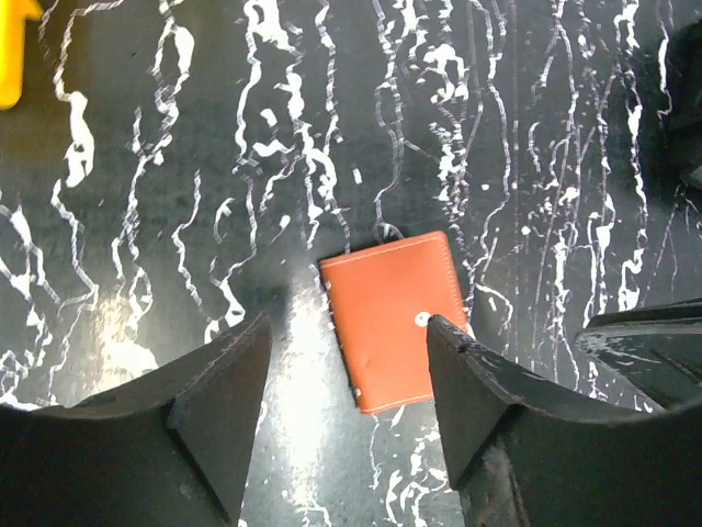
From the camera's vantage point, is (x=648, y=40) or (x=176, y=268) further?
(x=648, y=40)

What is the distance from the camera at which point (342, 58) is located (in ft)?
0.959

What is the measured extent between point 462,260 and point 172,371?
0.851ft

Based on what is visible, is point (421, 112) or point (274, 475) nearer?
point (274, 475)

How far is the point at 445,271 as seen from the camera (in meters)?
0.272

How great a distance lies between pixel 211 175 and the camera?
0.265 metres

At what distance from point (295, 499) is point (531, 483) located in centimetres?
24.9

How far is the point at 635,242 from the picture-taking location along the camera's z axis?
371 mm

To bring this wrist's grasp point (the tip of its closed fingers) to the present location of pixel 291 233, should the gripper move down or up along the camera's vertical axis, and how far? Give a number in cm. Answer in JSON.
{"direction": "up", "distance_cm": 4.2}

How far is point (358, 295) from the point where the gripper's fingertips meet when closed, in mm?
125

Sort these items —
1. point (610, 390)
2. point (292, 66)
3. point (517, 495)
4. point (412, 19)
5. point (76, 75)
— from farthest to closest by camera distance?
1. point (610, 390)
2. point (412, 19)
3. point (292, 66)
4. point (76, 75)
5. point (517, 495)

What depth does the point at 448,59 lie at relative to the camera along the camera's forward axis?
31.7 cm

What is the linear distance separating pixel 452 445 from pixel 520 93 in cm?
30.7

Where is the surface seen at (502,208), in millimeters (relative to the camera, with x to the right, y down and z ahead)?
(116, -46, 330)

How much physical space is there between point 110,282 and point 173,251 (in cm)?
3.9

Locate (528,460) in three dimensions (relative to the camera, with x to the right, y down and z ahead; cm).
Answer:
(2.8, 3.1, 6.7)

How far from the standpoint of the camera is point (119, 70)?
250 millimetres

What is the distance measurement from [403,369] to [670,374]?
0.466 feet

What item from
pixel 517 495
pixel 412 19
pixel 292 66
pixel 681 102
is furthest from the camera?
pixel 681 102

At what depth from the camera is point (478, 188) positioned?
0.323 meters

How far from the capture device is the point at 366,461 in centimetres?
29.3

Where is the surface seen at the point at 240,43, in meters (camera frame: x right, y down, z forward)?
(-0.072, -0.143, 0.272)

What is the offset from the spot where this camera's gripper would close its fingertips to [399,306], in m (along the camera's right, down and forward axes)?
(0.032, 0.006, 0.125)

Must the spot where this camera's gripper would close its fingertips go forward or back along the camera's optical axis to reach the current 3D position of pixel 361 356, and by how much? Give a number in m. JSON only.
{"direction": "forward", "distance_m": 0.127}

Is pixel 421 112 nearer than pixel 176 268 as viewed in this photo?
No

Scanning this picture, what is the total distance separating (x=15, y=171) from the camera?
23.3cm

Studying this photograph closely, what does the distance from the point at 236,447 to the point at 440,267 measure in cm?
18.7
